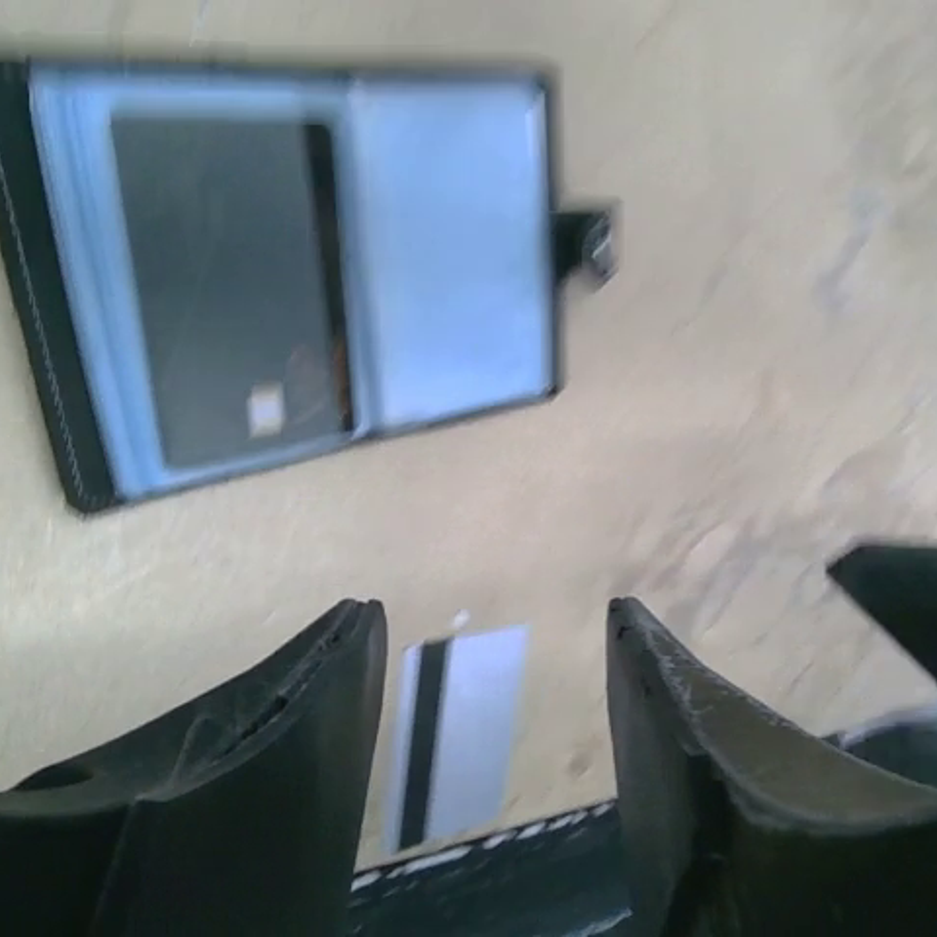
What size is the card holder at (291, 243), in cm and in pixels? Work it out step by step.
Actual size ≈ 15.2 cm
Edges: (12, 291), (553, 154)
Apparent size = √((553 − 12)² + (291 − 154)²) = 558 px
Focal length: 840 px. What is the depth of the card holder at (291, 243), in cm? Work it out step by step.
Depth = focal length × actual size / apparent size = 840 × 15.2 / 558 = 22.9 cm
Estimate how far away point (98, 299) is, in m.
0.193
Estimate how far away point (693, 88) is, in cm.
30.1
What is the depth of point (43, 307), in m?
0.188
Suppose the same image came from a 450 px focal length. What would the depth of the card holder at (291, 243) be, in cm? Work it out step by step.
Depth = focal length × actual size / apparent size = 450 × 15.2 / 558 = 12.3 cm
